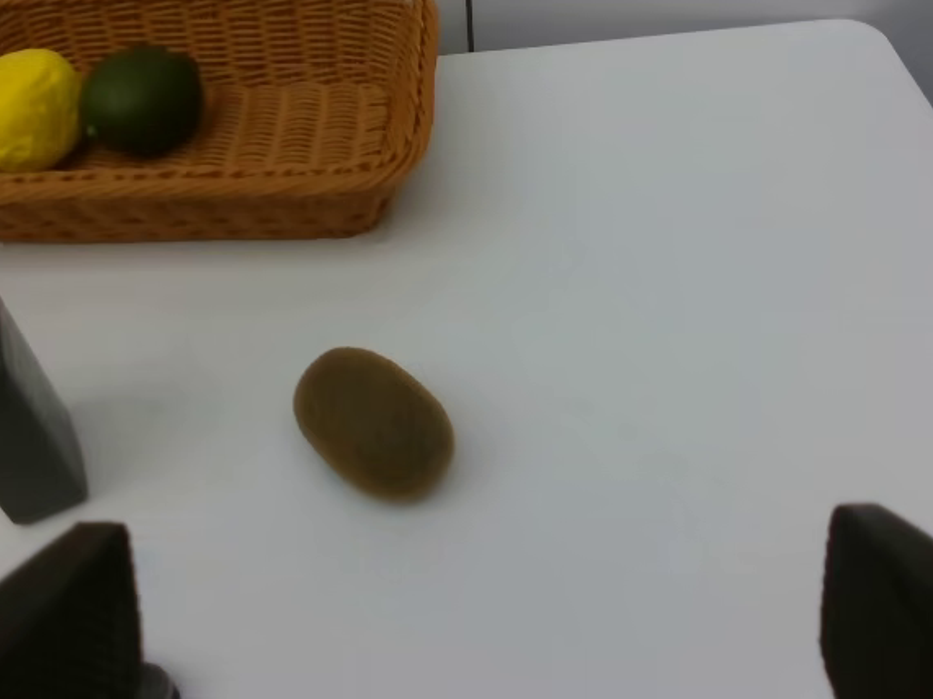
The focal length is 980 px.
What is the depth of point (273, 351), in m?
0.510
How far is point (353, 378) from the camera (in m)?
0.443
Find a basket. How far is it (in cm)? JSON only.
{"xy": [286, 129], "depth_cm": 64.1}
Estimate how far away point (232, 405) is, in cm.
48.7
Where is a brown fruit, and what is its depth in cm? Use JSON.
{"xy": [374, 423], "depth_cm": 42.6}
